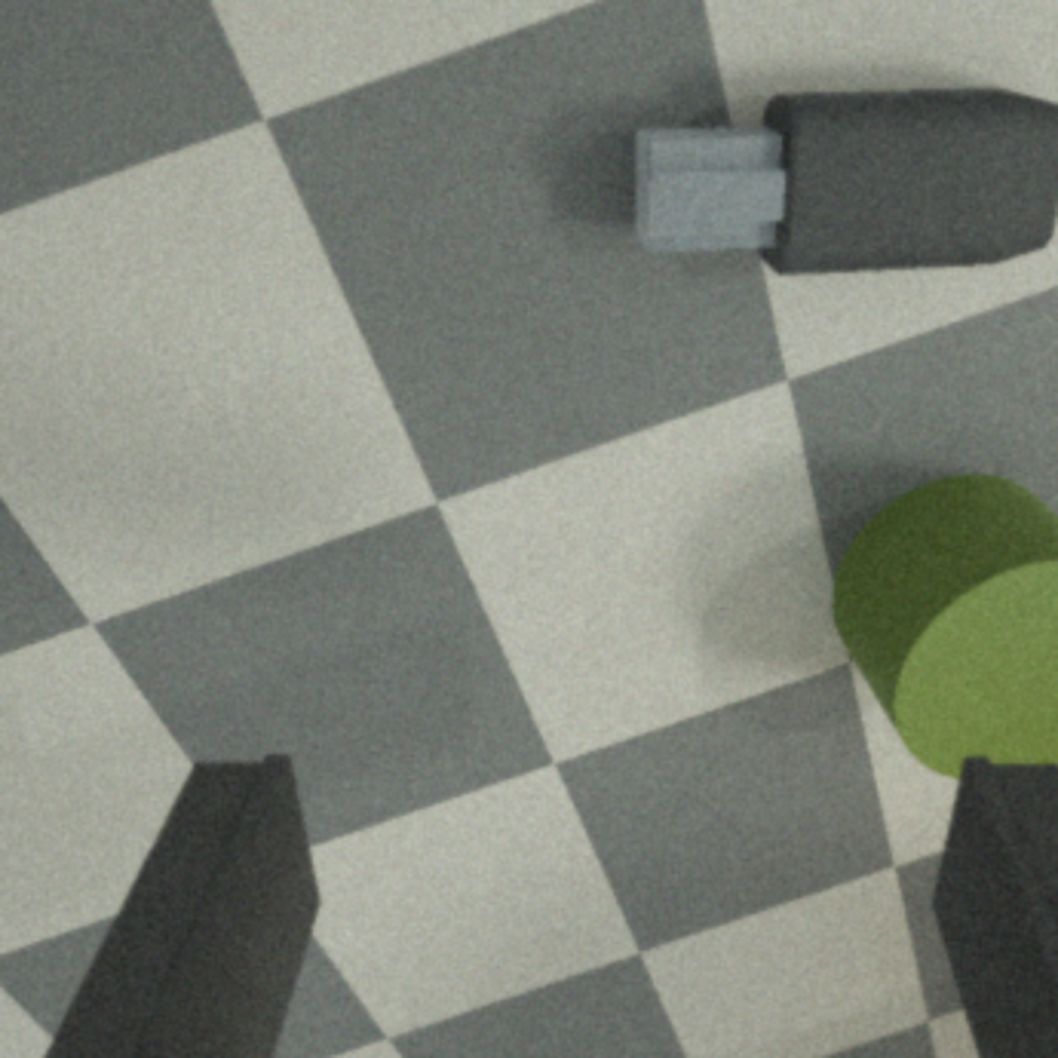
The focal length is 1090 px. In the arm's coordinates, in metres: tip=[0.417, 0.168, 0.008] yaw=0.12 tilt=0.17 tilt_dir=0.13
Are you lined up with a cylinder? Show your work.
Cylinder: pixel (989, 624)
Where the gripper would land: (561, 562)
Gap right in the image ≈ 0.051 m
Gap up in the image ≈ 0.001 m
Image right, in the arm's axes = (cos(yaw), sin(yaw)) = (cos(0.12), sin(0.12)) = (0.993, 0.120)
Image up, in the arm's axes = (-sin(yaw), cos(yaw)) = (-0.120, 0.993)
Move = gap right · image right + gap up · image up = 0.051 · (0.993, 0.120) + 0.001 · (-0.120, 0.993) = (0.051, 0.007) m
Goal = tip + move = (0.417, 0.168) + (0.051, 0.007) = (0.468, 0.175) m
Distance to move = √(0.051² + 0.007²) = 0.051 m
Lined up (within 0.02 m)? 0.051 ≥ 0.02, so no
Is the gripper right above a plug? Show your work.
Plug: pixel (863, 182)
Where the gripper would land: (561, 562)
Gap right in the image ≈ 0.033 m
Gap up in the image ≈ 0.051 m
Image right, in the arm's axes = (cos(yaw), sin(yaw)) = (cos(0.12), sin(0.12)) = (0.993, 0.120)
Image up, in the arm's axes = (-sin(yaw), cos(yaw)) = (-0.120, 0.993)
Move = gap right · image right + gap up · image up = 0.033 · (0.993, 0.120) + 0.051 · (-0.120, 0.993) = (0.027, 0.055) m
Goal = tip + move = (0.417, 0.168) + (0.027, 0.055) = (0.444, 0.223) m
Distance to move = √(0.027² + 0.055²) = 0.061 m
Lined up (within 0.02 m)? 0.061 ≥ 0.02, so no
